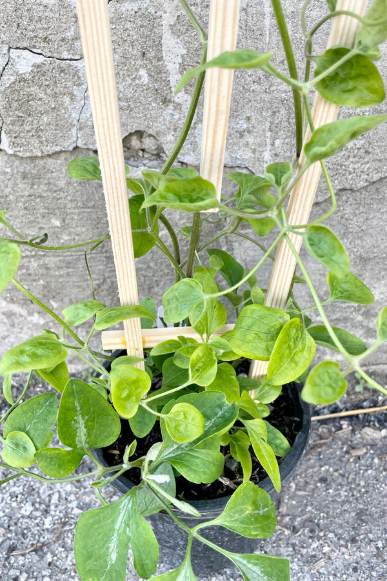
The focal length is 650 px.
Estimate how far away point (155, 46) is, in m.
0.523
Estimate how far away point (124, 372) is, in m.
0.422
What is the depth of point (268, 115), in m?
0.562
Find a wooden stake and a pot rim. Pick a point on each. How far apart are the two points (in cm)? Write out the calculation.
Wooden stake: pixel (155, 336), depth ≈ 50.2 cm
Pot rim: pixel (266, 482), depth ≈ 51.6 cm
Difference in the image plane ≈ 14.7 cm
Depth difference = 51.6 - 50.2 = 1.4 cm
Distance = sqrt(difference in the image plane^2 + depth difference^2) = sqrt(14.7^2 + 1.4^2) = 14.8 cm
